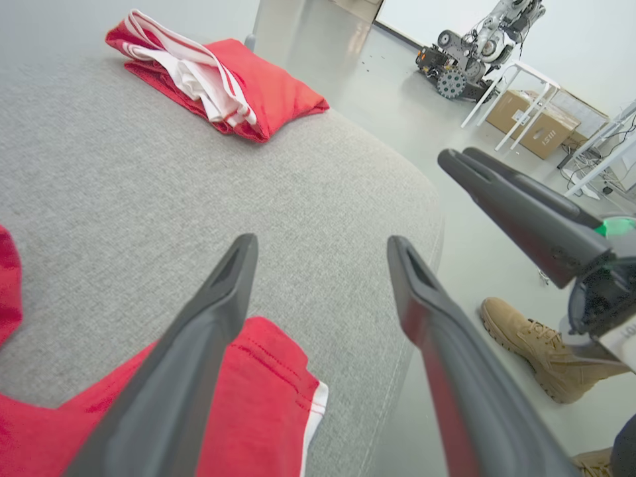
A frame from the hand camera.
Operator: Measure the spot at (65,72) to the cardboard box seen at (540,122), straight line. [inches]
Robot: 104.6
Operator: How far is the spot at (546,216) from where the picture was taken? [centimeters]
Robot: 13.0
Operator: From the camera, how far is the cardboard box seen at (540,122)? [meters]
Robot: 2.163
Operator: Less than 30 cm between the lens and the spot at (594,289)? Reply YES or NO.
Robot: YES
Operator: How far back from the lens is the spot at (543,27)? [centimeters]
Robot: 249.0
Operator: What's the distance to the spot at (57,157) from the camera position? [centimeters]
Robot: 20.1
